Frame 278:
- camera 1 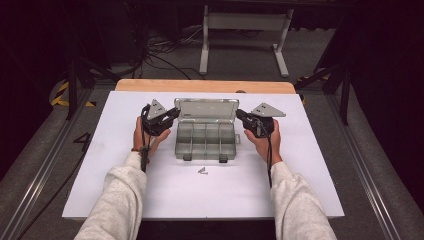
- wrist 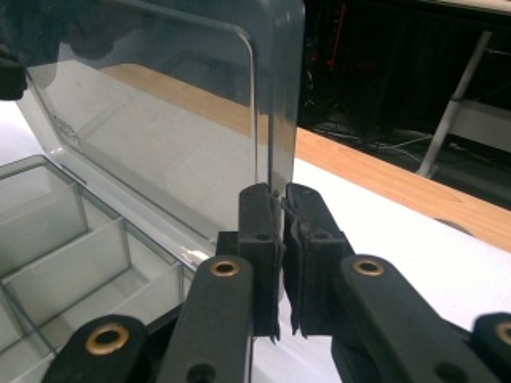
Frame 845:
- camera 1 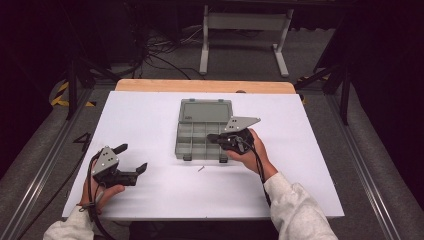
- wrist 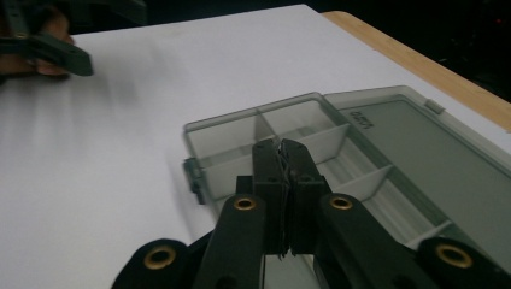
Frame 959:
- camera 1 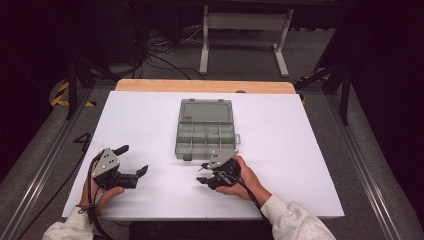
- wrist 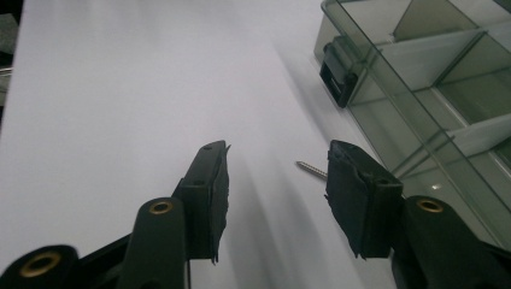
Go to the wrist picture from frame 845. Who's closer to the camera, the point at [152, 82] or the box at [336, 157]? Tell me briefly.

Looks like the box at [336, 157].

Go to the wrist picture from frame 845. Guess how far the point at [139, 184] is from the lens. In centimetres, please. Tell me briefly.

21.9 cm.

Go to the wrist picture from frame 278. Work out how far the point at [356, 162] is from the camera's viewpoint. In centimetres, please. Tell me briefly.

Approximately 38.8 cm.

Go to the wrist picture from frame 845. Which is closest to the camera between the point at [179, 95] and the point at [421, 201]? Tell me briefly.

The point at [421, 201], it seems.

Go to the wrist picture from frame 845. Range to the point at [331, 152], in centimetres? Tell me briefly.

Somewhere near 23.5 cm.

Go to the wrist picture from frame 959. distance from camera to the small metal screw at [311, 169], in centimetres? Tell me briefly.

It's roughly 13.0 cm from the lens.

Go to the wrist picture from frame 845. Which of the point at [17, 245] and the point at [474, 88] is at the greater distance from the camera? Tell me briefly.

The point at [474, 88] is the farther one.

